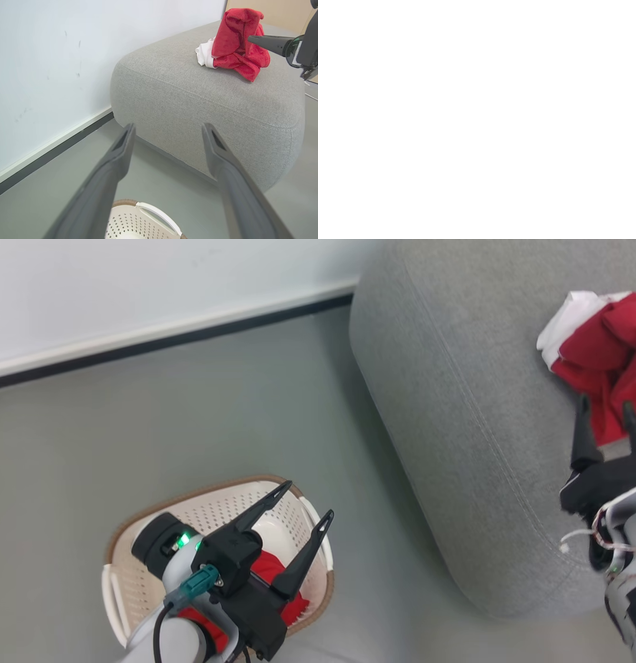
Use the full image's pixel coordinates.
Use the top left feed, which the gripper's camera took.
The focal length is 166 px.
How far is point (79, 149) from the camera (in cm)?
61.5
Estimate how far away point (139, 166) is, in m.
0.595
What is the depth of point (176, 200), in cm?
52.1
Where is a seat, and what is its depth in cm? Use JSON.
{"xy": [208, 101], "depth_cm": 38.8}
